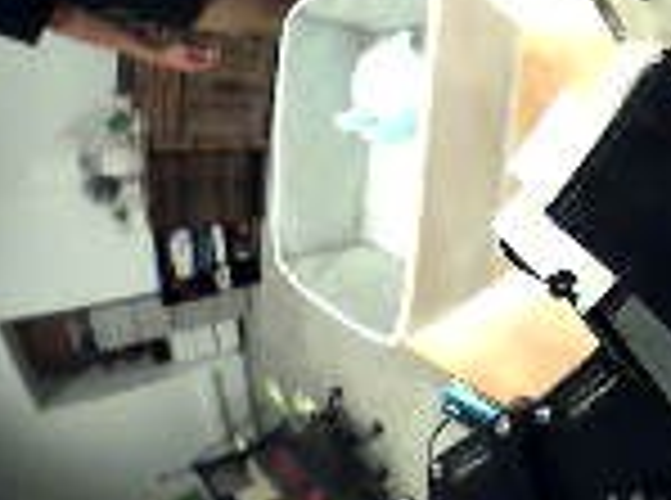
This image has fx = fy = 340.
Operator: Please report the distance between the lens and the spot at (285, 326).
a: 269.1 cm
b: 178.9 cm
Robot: a
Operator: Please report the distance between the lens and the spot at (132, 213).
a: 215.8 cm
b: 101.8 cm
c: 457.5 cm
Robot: a
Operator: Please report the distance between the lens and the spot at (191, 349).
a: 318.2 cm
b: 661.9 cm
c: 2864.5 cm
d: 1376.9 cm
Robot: a
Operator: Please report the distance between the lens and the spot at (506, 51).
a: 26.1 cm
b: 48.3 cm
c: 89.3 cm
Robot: a
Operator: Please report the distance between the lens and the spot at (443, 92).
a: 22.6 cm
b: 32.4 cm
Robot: a
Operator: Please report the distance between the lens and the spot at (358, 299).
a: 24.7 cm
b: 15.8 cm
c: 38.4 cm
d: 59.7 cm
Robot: c
